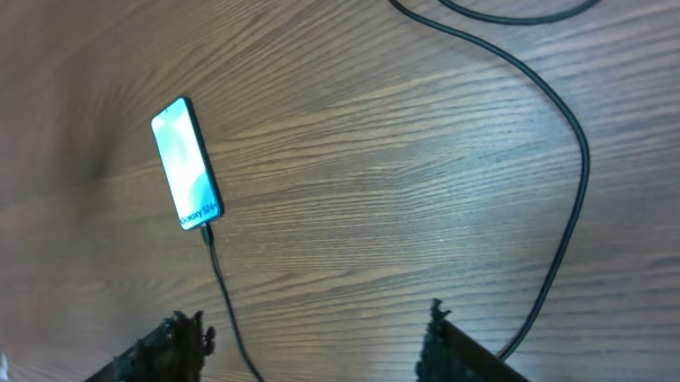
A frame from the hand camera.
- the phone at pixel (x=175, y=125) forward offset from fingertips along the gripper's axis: 38.7 centimeters
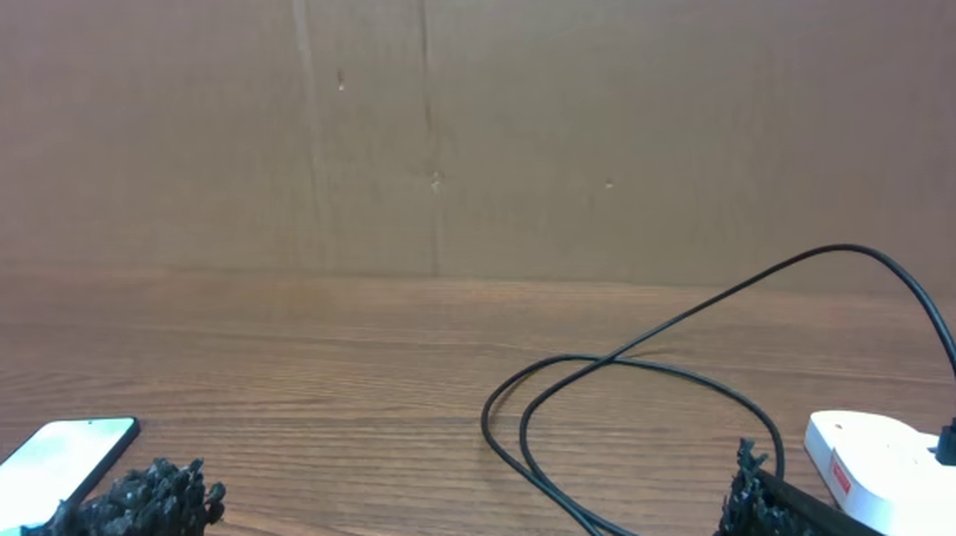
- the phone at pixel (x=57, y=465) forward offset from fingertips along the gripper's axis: 21.6 centimeters
